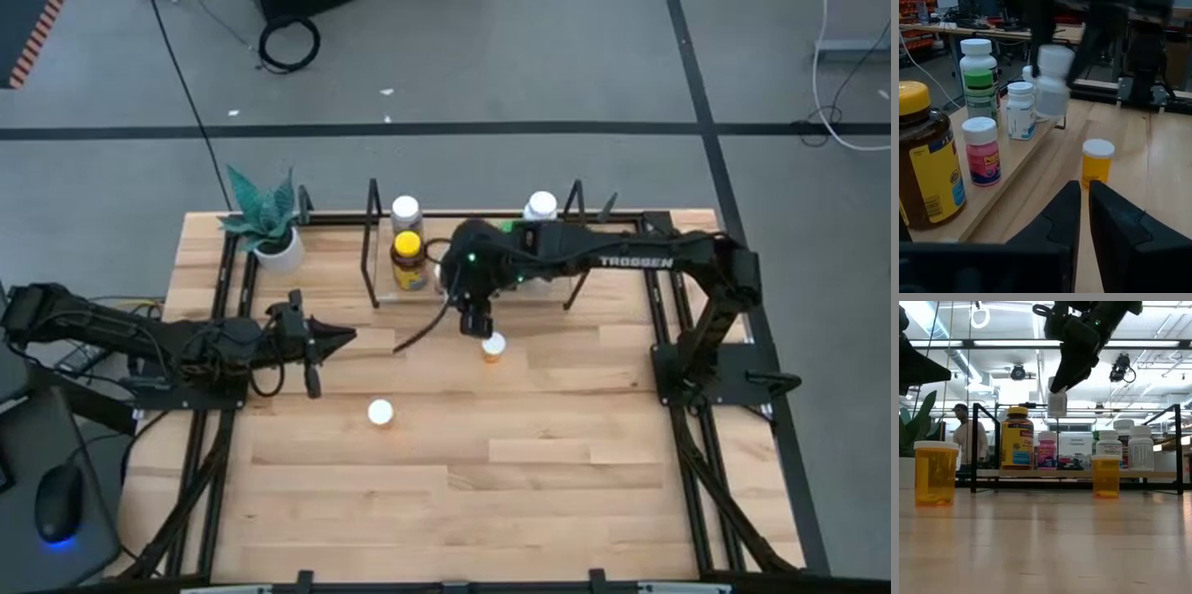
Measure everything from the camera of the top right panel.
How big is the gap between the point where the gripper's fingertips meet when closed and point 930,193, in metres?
0.195

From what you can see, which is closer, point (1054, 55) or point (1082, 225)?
point (1054, 55)

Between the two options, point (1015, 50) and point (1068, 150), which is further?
point (1015, 50)

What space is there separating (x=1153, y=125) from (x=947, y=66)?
3.708m

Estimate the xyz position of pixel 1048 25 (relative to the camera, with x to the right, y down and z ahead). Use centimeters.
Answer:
(0.3, -12.2, 26.6)

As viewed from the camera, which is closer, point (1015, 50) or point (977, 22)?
point (977, 22)

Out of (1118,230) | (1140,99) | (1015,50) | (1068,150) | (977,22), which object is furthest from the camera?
(1015,50)

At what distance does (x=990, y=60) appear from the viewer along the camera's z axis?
0.470 metres

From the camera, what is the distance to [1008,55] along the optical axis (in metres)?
3.724

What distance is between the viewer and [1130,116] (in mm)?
626

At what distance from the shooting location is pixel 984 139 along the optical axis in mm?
299

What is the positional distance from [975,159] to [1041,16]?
0.169 metres

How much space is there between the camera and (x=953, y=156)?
0.868ft

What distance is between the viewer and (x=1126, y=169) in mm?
441

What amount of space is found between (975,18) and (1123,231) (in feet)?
8.737

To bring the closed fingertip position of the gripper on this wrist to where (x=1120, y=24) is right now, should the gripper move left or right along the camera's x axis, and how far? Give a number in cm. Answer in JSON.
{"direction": "right", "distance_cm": 5.2}

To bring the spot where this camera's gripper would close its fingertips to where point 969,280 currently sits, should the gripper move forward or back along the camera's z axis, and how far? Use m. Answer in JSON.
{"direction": "back", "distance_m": 0.074}

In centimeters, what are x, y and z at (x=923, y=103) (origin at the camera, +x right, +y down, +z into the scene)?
(-10.4, -3.7, 23.3)

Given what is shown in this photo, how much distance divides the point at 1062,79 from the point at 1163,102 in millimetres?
477

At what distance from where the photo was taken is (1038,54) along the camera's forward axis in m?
0.265

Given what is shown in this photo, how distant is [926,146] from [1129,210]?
0.670 feet

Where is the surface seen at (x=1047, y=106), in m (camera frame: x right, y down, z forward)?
(0.003, -0.041, 0.273)

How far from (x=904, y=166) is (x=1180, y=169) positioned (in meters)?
0.411

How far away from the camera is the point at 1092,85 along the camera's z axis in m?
0.786

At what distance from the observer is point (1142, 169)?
442 millimetres

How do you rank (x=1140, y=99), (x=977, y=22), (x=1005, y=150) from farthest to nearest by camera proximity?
(x=977, y=22), (x=1140, y=99), (x=1005, y=150)

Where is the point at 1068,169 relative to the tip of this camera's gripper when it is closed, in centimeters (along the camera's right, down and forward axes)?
(2.0, 1.9, 33.4)
